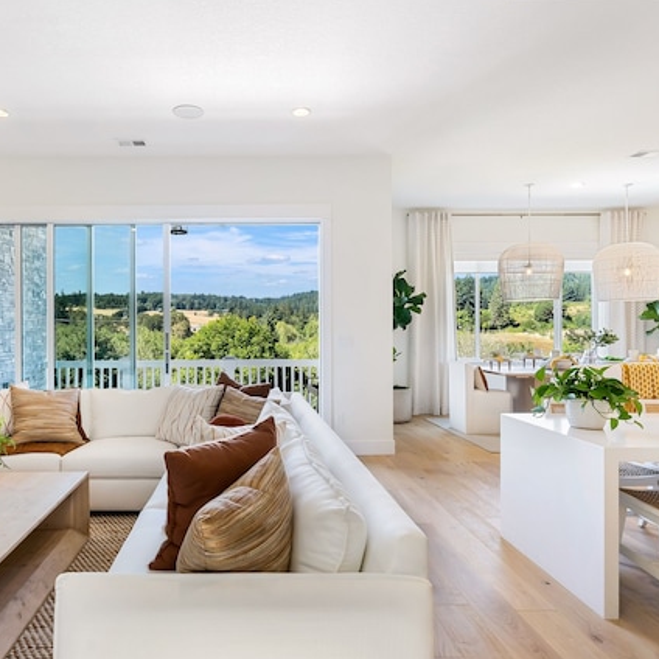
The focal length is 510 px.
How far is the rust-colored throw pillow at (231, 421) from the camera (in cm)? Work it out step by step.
Opposite edges: (210, 420), (247, 423)
True size ~ 18.3 cm
Size in the image = sqrt((247 - 210)**2 + (423 - 420)**2) = 37 px
Distance = focal length * true size / size in the image = 510 * 18.3 / 37 = 252.2 cm
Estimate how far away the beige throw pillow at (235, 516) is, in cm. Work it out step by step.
Opposite edges: (276, 446), (276, 572)
True size ~ 31.7 cm
Size in the image = 572 - 446 = 126 px
Distance = focal length * true size / size in the image = 510 * 31.7 / 126 = 128.3 cm
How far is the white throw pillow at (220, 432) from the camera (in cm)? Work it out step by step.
Opposite edges: (193, 421), (250, 429)
True size ~ 23.3 cm
Size in the image = sqrt((250 - 193)**2 + (429 - 421)**2) = 58 px
Distance = focal length * true size / size in the image = 510 * 23.3 / 58 = 204.9 cm
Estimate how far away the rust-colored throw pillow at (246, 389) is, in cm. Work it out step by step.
Opposite edges: (217, 378), (270, 391)
True size ~ 38.8 cm
Size in the image = sqrt((270 - 217)**2 + (391 - 378)**2) = 55 px
Distance = focal length * true size / size in the image = 510 * 38.8 / 55 = 359.8 cm
